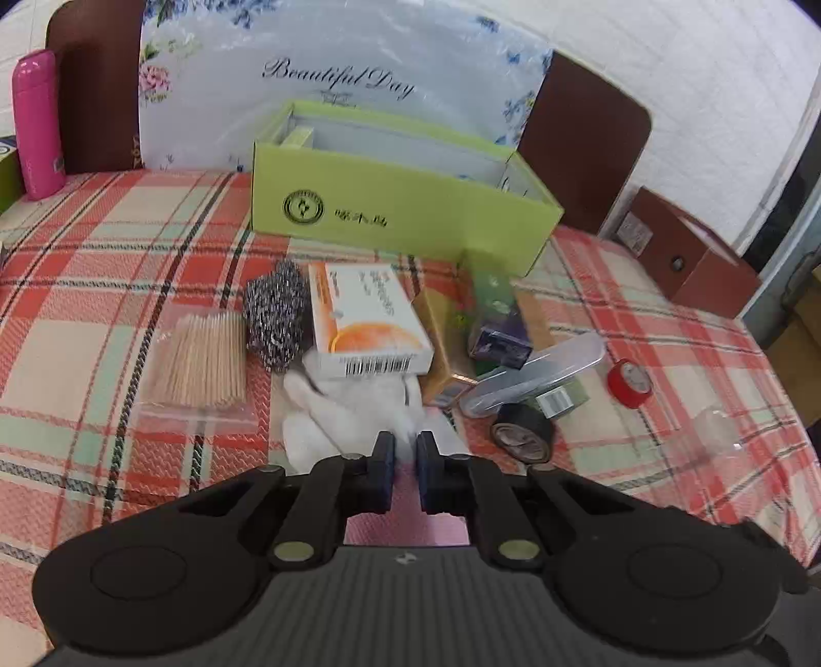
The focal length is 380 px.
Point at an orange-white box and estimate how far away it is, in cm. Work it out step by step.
Position in the image: (367, 318)
Edges: (313, 319), (419, 319)
Apparent size = 419 − 313 = 106 px
Real size ≈ 6.5 cm
Depth = focal length × real size / apparent size = 380 × 6.5 / 106 = 23.3 cm
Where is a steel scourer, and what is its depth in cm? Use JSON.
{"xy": [275, 313], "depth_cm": 22.0}
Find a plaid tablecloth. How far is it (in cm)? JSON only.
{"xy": [103, 288], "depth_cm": 22.8}
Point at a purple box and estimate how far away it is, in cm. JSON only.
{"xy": [501, 329], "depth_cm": 23.9}
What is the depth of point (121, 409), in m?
0.180
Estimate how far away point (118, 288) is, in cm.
23.2
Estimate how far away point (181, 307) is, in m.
0.242
